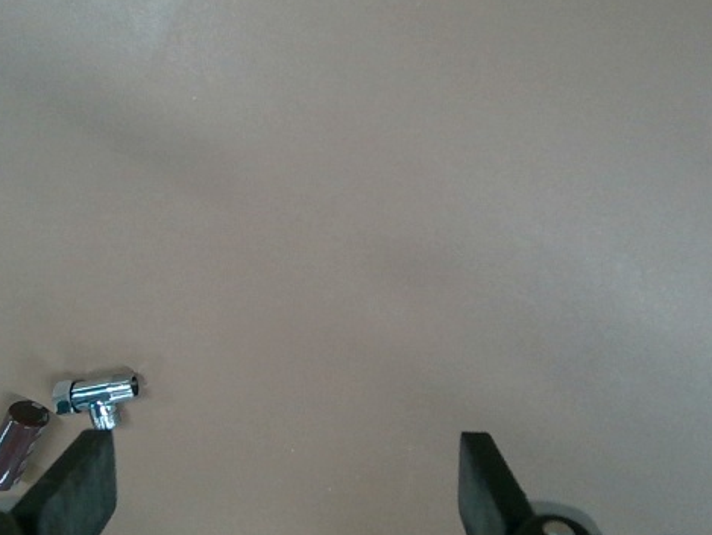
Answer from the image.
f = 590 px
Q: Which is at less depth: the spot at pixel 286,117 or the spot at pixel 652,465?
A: the spot at pixel 286,117
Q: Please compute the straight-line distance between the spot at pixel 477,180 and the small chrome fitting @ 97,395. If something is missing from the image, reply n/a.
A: roughly 12 inches
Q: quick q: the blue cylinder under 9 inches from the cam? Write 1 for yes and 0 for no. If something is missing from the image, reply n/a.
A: n/a
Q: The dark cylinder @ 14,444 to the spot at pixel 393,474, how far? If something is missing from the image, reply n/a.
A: roughly 11 inches
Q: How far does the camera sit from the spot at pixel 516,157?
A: roughly 16 inches
